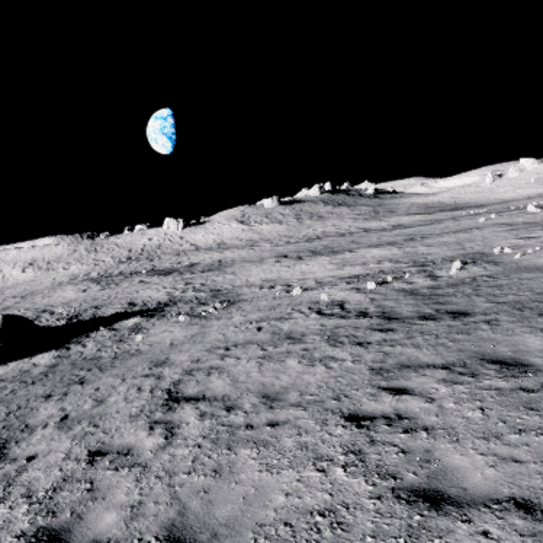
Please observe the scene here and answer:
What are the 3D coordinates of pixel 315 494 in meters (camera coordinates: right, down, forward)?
(0.48, 2.42, 4.73)

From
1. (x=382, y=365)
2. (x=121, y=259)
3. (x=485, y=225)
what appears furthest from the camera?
(x=121, y=259)

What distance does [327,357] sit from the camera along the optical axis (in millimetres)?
9841

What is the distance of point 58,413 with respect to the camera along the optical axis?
1019cm

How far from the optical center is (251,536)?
4.26 m

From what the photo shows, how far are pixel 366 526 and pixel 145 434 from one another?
468 cm

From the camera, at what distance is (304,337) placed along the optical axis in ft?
40.2

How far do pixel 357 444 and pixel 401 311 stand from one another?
775cm

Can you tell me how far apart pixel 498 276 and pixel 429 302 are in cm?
350

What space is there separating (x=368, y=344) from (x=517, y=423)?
197 inches

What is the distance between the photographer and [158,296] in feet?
101

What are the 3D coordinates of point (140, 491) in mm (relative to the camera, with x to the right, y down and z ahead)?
(-1633, 2782, 5706)

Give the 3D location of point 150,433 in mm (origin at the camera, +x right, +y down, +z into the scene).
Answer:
(-1988, 2725, 7660)

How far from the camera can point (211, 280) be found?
34.0m

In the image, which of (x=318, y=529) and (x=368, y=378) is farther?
(x=368, y=378)

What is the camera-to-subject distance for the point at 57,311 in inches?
1277

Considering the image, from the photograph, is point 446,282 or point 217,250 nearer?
point 446,282

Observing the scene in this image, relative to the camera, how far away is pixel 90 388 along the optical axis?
11.8 metres

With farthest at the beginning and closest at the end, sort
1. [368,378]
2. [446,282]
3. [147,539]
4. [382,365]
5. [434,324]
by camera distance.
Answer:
[446,282], [434,324], [382,365], [368,378], [147,539]

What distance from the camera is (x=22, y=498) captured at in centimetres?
626

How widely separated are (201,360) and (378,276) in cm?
1110

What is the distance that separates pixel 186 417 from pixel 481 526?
5502 millimetres

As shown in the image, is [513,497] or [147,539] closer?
[513,497]
